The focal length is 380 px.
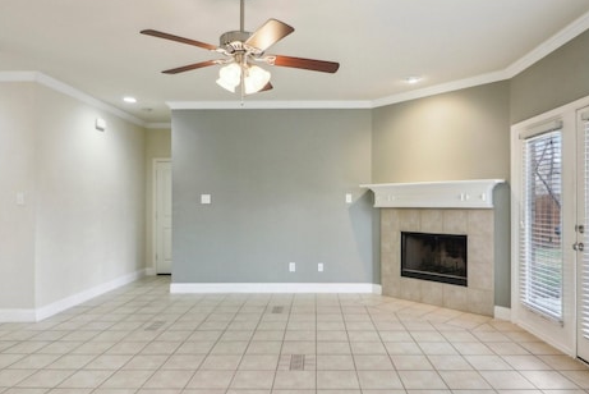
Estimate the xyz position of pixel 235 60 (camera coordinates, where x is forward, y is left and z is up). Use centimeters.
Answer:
(259, 38, 89)

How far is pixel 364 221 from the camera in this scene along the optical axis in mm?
5461

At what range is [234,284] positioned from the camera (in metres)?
5.59

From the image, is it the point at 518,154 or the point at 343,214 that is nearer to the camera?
the point at 518,154

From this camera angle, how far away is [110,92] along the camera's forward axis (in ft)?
17.2

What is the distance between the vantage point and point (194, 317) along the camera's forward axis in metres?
4.41

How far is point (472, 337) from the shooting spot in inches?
140

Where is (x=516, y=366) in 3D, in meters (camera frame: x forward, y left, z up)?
(2.89, -1.76, -1.34)

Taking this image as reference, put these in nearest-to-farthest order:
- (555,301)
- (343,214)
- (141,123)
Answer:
1. (555,301)
2. (343,214)
3. (141,123)

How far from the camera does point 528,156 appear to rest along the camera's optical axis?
373cm

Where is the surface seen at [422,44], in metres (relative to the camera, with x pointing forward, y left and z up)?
(3.51, -1.18, 1.40)

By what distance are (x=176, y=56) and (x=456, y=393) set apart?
3798 mm

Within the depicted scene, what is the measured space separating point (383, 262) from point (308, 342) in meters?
2.10

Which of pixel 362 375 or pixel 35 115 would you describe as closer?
pixel 362 375

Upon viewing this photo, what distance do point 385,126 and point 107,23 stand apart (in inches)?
137

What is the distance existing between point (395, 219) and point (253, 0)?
3.32m

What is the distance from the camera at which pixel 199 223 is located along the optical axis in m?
5.68

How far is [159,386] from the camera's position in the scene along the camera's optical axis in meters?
2.74

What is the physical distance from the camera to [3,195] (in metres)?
4.43

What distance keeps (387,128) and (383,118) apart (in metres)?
0.16

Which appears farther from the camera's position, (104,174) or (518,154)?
(104,174)

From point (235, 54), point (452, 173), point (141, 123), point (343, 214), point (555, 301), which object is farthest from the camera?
point (141, 123)

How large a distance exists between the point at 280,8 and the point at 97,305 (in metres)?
4.28
